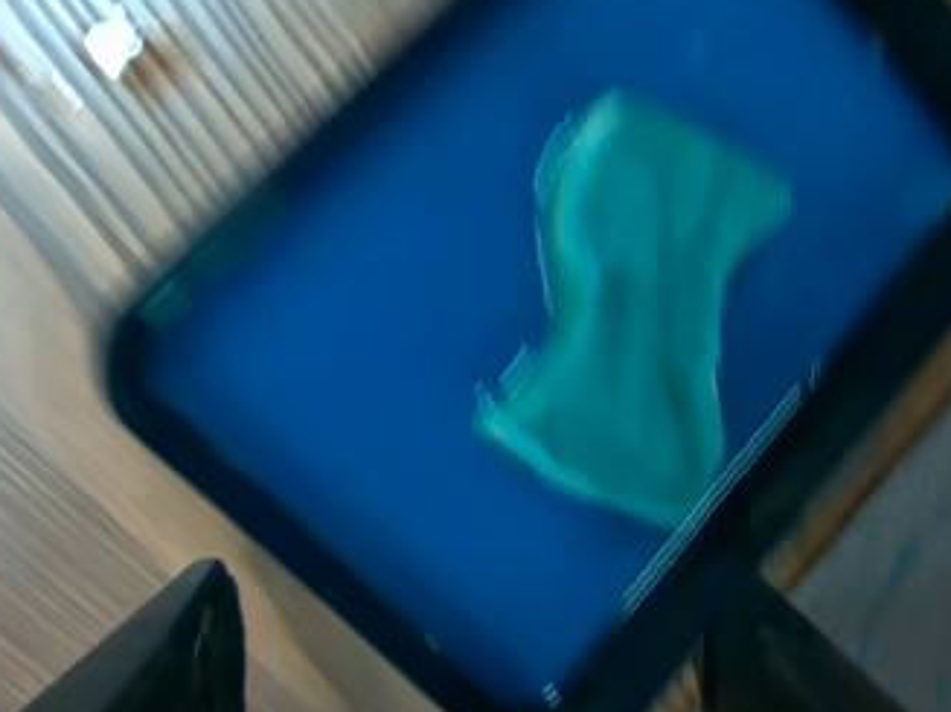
### Depth of the green sponge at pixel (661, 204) from the viewer (metres)? Leave out the unit.
0.288

### what's the side-to-side gap from the fingers to the green sponge
I need it in metres. Leave out the unit. Use signs: + is right.
+0.058

